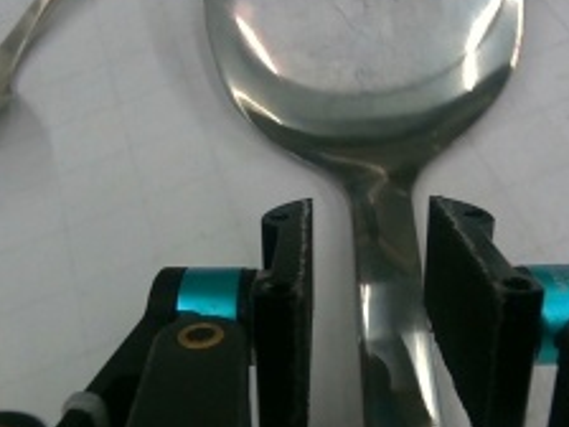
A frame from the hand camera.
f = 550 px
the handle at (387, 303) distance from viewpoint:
12.0 cm
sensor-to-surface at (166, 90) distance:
18.2 cm
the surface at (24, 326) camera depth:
15.1 cm
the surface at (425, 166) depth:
15.1 cm
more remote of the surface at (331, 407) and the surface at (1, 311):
the surface at (1, 311)
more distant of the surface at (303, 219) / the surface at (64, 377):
the surface at (64, 377)
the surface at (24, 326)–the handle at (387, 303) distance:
9.8 cm
